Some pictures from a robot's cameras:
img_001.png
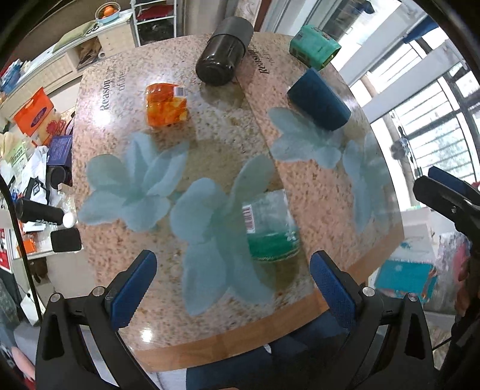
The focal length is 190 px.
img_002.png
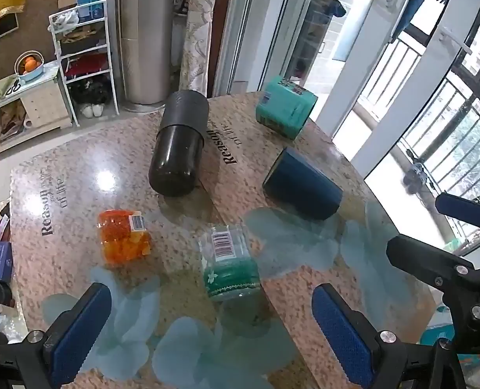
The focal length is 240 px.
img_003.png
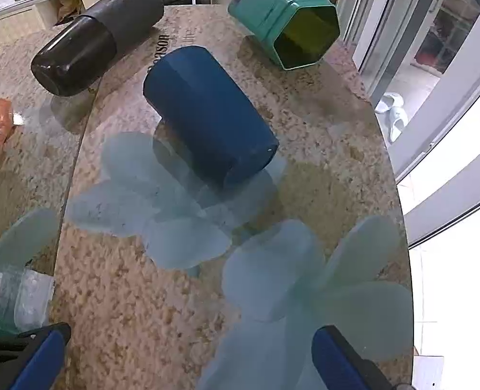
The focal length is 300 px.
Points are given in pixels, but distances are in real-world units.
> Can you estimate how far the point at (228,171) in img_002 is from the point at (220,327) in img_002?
9.4 inches
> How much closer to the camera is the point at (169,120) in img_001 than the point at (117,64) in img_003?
4.1 inches
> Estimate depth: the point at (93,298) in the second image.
3.2 inches
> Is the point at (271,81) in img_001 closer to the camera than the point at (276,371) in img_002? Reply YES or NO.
NO
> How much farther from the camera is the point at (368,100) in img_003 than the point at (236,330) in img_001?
4.2 inches
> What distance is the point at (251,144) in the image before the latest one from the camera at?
17.5 inches
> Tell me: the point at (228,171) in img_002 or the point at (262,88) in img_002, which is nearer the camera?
The point at (228,171) in img_002
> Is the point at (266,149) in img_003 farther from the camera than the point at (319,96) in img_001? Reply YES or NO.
NO
